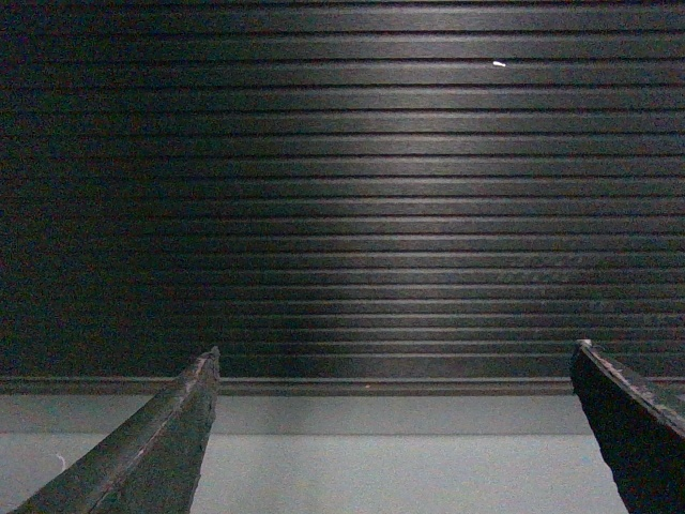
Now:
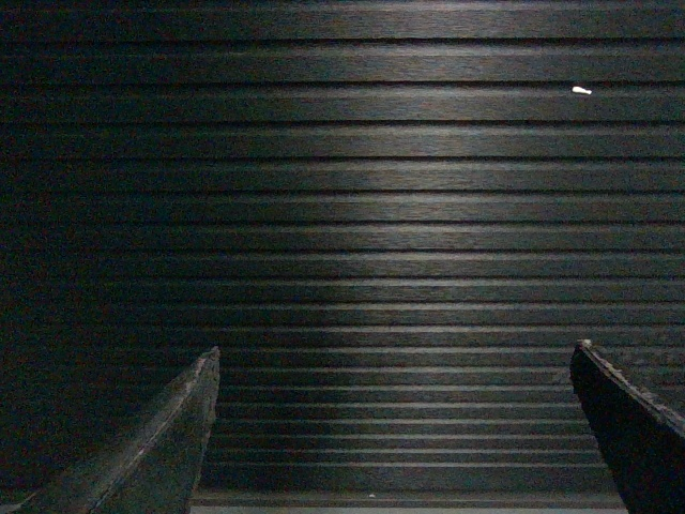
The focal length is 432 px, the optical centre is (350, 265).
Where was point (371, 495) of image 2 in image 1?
[367, 383]
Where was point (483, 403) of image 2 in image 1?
[445, 304]
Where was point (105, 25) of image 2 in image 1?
[192, 31]
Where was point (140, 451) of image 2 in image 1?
on the gripper
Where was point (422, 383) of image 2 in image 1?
[400, 288]
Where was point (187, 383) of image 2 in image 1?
on the gripper
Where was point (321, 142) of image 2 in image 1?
[328, 107]
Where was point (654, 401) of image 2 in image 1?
on the gripper
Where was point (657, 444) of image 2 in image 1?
on the gripper
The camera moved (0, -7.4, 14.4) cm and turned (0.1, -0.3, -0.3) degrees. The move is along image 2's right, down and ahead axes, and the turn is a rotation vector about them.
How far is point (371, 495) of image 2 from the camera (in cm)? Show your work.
Match in image 1: (367, 383)
Lens distortion: small
With the camera's turn undone = (367, 383) rotated by (-0.1, 0.3, 0.3) degrees = (369, 384)
Shift in y = 384 - 495 = -111 px
Pixels from centre = 384 - 265 = 119 px
Depth = (focal length · move down - pixels from centre · move ahead) / shift = (432 · (-7.4) - 119 · 14.4) / (-111) = (-3196.8 - 1713.6) / (-111) = -4910.4 / (-111) = 44.2 cm
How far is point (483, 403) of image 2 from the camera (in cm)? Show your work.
Match in image 1: (445, 304)
Lens distortion: small
With the camera's turn undone = (445, 304) rotated by (-0.1, 0.3, 0.3) degrees = (447, 305)
Shift in y = 305 - 403 = -98 px
Pixels from centre = 305 - 265 = 40 px
Depth = (focal length · move down - pixels from centre · move ahead) / shift = (432 · (-7.4) - 40 · 14.4) / (-98) = (-3196.8 - 576) / (-98) = -3772.8 / (-98) = 38.5 cm
